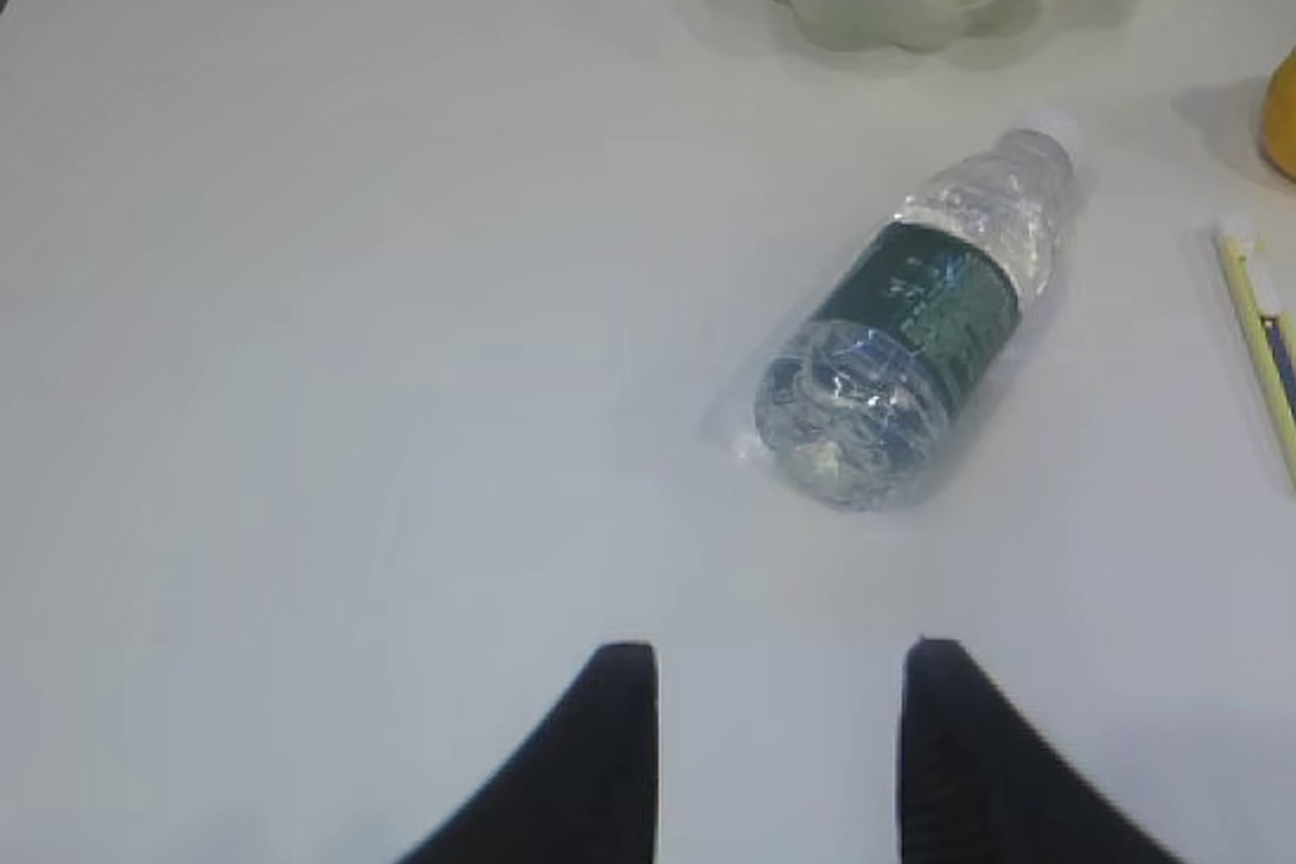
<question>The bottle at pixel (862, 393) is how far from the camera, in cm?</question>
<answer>35.6</answer>
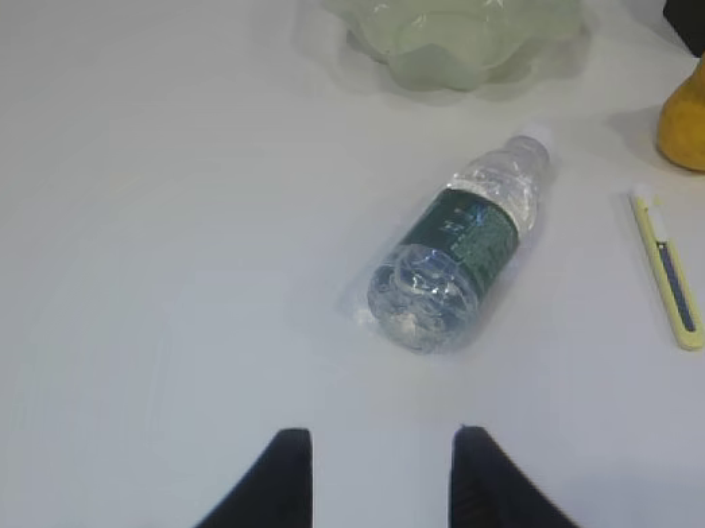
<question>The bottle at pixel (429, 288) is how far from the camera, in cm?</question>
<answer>35.5</answer>
